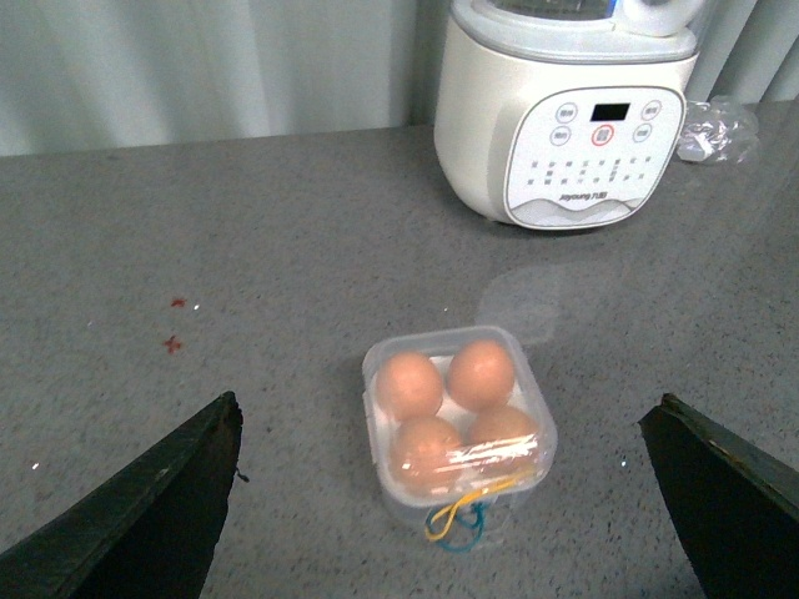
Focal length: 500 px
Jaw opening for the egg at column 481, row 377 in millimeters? Approximately 40 mm
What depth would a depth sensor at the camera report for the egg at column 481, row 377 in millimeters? Approximately 300 mm
